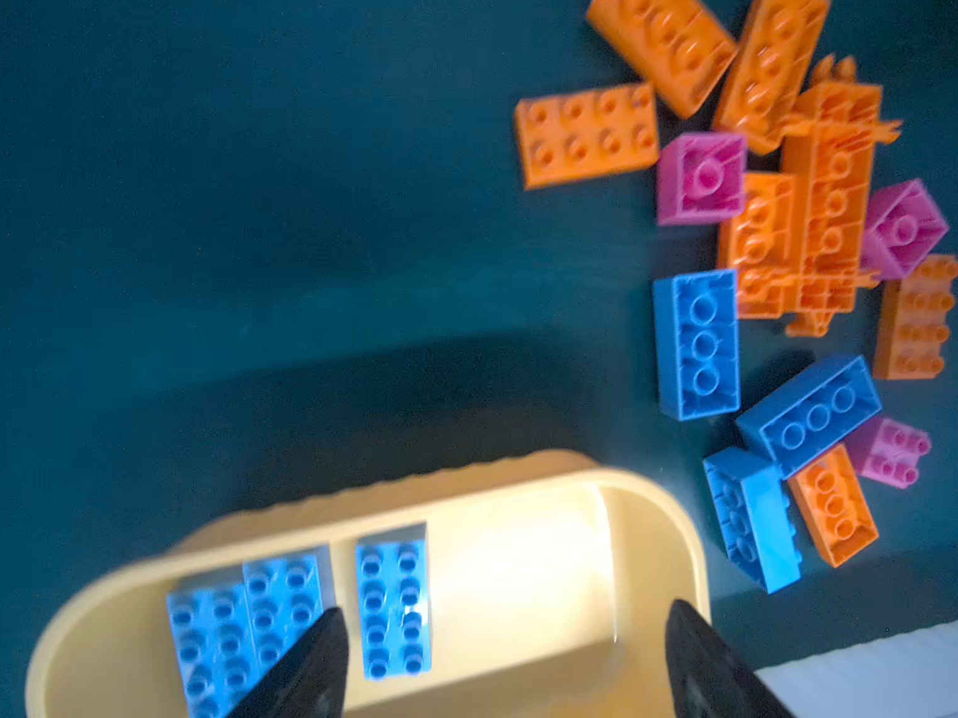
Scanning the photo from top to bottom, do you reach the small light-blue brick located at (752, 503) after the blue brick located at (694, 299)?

Yes

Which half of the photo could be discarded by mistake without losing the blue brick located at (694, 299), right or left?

Left

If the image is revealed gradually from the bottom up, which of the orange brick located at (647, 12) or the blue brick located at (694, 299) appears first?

The blue brick

